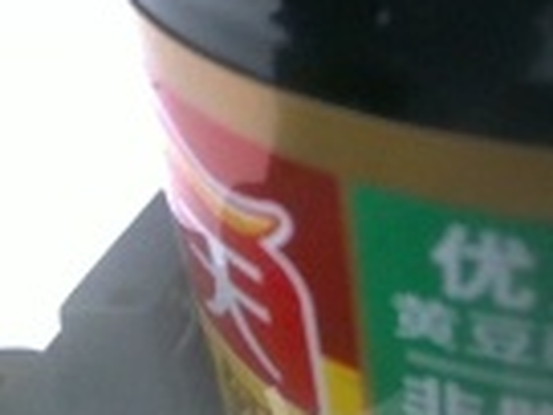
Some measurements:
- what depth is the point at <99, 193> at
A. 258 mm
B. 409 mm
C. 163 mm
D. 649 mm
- A
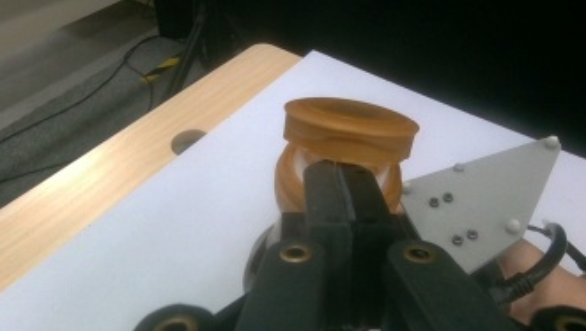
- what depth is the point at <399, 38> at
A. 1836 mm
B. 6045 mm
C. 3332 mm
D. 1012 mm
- D
